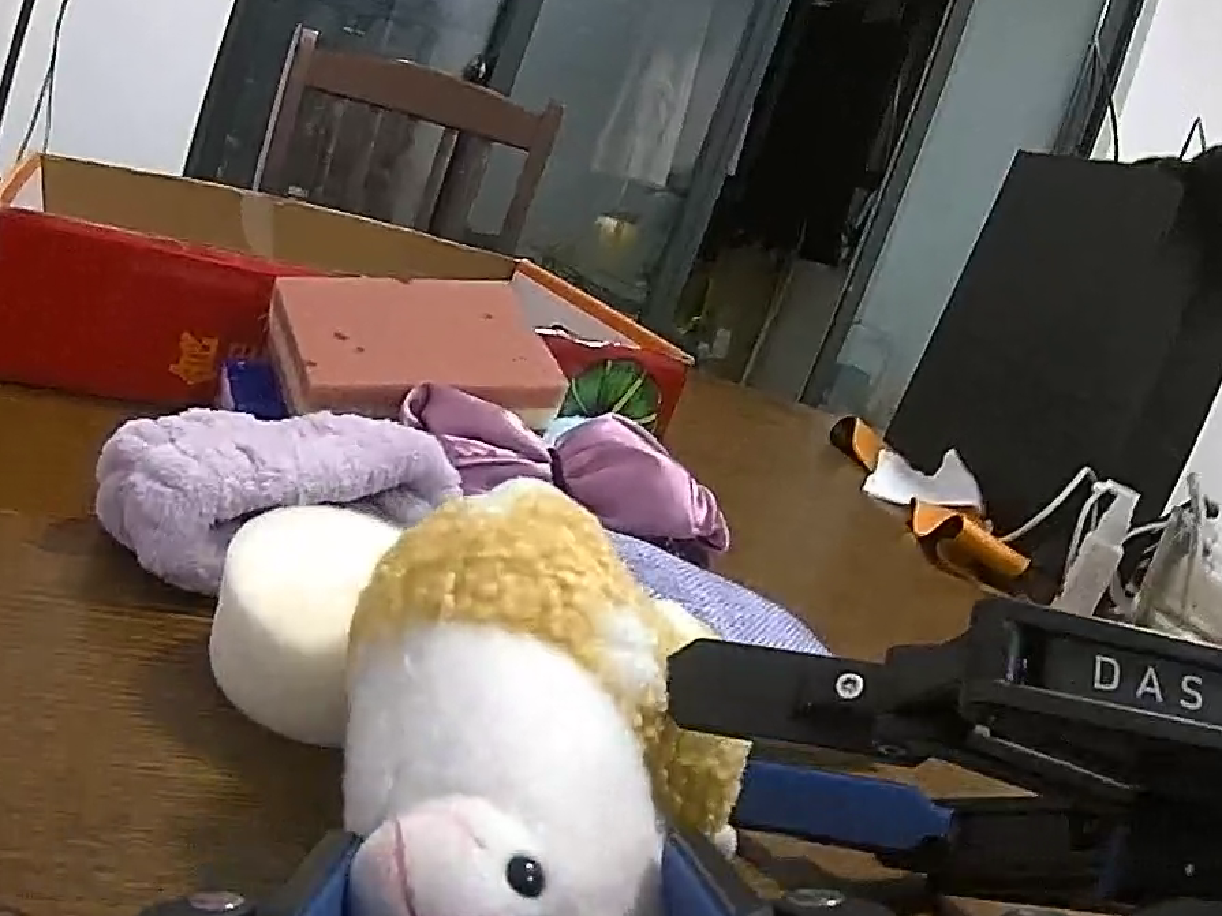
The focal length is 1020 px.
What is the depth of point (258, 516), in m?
0.262
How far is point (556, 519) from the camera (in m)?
0.183
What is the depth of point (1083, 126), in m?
2.461
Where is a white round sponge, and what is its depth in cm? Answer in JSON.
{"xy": [292, 575], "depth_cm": 23.7}
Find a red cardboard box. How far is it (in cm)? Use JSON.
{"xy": [118, 285], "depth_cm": 37.1}
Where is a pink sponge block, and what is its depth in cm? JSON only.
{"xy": [354, 340], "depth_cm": 35.7}
